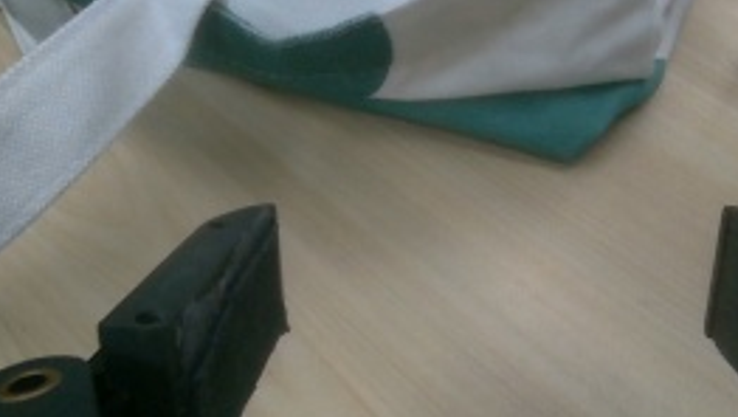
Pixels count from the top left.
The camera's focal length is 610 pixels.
Input: What is the depth value of point column 97, row 316? Use a full sentence.
Output: The estimated depth of point column 97, row 316 from the camera is 19 centimetres.
Input: In this picture, how far from the camera is the tote bag at column 547, row 119? Use a full sentence.
Output: The tote bag at column 547, row 119 appears at a camera distance of 18 centimetres.
Input: Give an estimate of the distance between the tote bag at column 547, row 119 and point column 418, row 116. Use a full sentence.
Output: The direct distance between the tote bag at column 547, row 119 and point column 418, row 116 works out to 4 centimetres.
Input: How far is point column 663, row 322 from point column 468, row 193? Use a full sentence.
Output: Going straight from point column 663, row 322 to point column 468, row 193 covers 7 centimetres.
Input: In the actual world, point column 342, row 266 is how far from point column 302, row 314? Use a full sentence.
Output: Point column 302, row 314 lies at a distance from point column 342, row 266 of about 2 centimetres.
Input: Could you estimate how far point column 663, row 322 is from the camera? Use a full sentence.
Output: The camera is separated from point column 663, row 322 by 16 centimetres.
Input: How far is point column 412, row 288 from me, looking through this camera? Use a full sentence.
Output: Point column 412, row 288 lies at roughly 17 centimetres from the camera.
